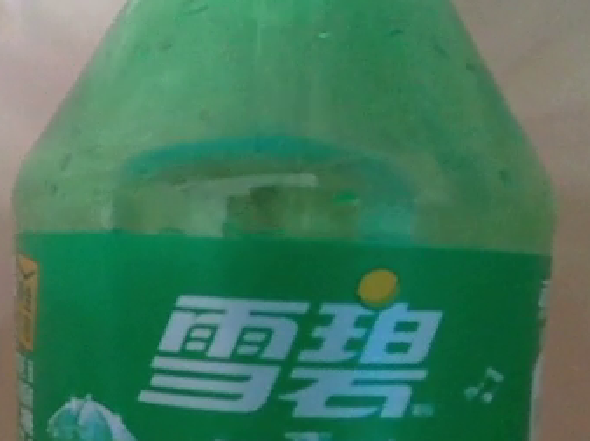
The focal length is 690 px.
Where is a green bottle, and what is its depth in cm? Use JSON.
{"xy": [283, 199], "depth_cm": 5.9}
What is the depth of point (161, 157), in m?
0.062
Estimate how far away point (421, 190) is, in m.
0.061
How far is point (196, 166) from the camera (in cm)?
6.1
